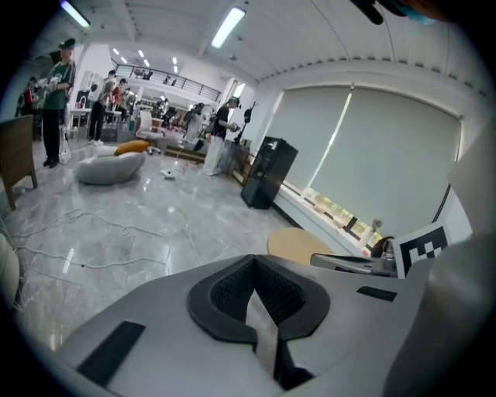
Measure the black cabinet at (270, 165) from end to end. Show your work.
True span ≈ 101.7 cm
Endpoints: (250, 207), (284, 139)
Span in pixels = √((284 − 250)² + (207 − 139)²) = 76 px
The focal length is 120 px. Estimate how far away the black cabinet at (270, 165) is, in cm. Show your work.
Distance = focal length × true span ÷ span in pixels = 120 × 101.7 ÷ 76 = 160.6 cm
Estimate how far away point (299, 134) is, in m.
1.95
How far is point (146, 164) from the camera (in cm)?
152.3
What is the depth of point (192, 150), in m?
2.79
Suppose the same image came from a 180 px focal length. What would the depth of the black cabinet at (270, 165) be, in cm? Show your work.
Distance = focal length × true span ÷ span in pixels = 180 × 101.7 ÷ 76 = 240.9 cm
